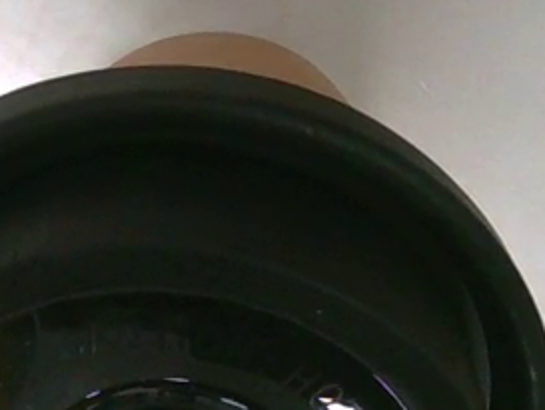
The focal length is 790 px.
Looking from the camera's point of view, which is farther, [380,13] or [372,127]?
[380,13]

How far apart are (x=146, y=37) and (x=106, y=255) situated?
0.103 metres

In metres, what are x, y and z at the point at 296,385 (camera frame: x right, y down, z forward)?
(0.002, 0.018, 0.078)

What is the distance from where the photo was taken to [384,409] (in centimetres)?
8.0

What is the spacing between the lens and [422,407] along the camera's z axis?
7.8 cm

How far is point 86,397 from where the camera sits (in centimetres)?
7.9

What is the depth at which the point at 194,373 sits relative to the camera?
78mm

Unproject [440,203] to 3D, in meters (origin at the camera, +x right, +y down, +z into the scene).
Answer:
(0.017, 0.000, 0.085)

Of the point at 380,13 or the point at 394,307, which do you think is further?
the point at 380,13

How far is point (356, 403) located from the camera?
0.080m

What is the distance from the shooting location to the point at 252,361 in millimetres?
77

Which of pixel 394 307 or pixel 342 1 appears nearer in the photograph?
pixel 394 307

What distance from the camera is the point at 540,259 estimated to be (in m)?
0.187

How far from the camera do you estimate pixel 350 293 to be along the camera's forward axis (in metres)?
0.074

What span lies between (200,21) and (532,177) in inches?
3.13

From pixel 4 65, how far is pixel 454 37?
9.5 cm

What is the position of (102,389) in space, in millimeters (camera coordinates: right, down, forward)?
(-17, 19, 79)

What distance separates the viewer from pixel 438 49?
0.167 m
